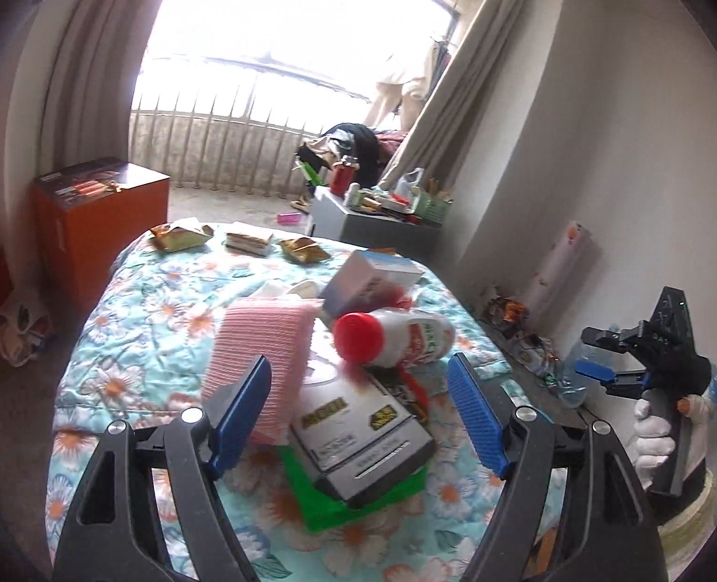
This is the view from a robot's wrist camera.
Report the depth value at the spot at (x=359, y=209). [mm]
1185 millimetres
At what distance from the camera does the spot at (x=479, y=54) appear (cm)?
103.9 centimetres
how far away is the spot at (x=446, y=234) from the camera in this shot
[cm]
153.7 centimetres
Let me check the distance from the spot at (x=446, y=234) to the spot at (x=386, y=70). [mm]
1416 millimetres
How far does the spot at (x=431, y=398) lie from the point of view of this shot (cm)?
32.3 centimetres
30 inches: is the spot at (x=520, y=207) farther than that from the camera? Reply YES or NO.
YES
